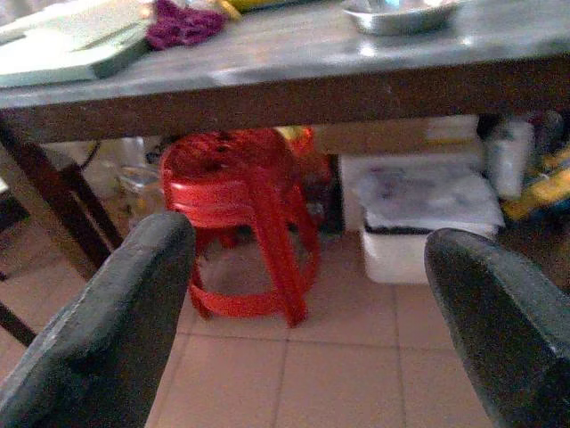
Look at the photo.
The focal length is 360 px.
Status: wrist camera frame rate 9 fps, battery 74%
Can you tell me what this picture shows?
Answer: Two dark gripper fingers face the space under a table, where red stools and a white container with plastic on top sit on a tiled floor.
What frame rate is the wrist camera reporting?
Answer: The wrist camera is reporting 9 fps.
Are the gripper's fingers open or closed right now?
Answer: The gripper is open, with a wide gap between its two fingers.
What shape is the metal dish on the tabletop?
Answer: It is round and shallow.
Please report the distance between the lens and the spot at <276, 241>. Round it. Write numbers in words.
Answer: Seventy-seven centimetres.
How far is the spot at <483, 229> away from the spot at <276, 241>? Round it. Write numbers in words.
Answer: Forty-nine centimetres.
